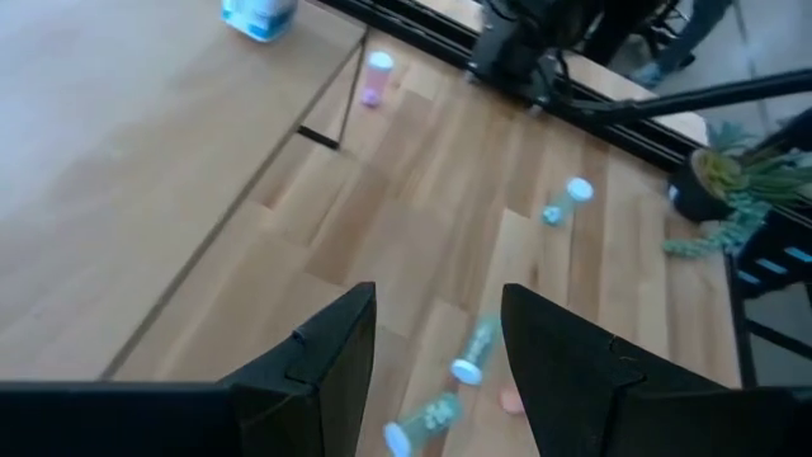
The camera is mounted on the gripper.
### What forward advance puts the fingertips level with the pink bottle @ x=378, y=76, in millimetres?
399 millimetres.

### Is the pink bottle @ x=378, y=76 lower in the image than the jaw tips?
No.

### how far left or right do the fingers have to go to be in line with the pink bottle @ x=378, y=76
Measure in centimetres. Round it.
5 centimetres left.

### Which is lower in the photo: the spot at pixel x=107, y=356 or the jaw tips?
The spot at pixel x=107, y=356.

